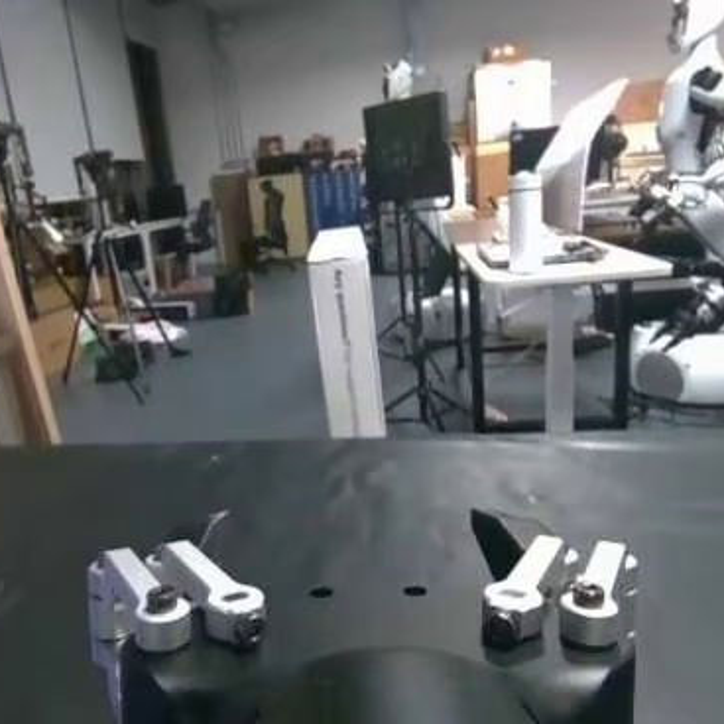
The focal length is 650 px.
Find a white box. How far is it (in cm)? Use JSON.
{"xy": [339, 252], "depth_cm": 126.3}
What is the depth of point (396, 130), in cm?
216.1
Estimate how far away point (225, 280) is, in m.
5.600
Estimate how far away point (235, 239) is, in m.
7.227
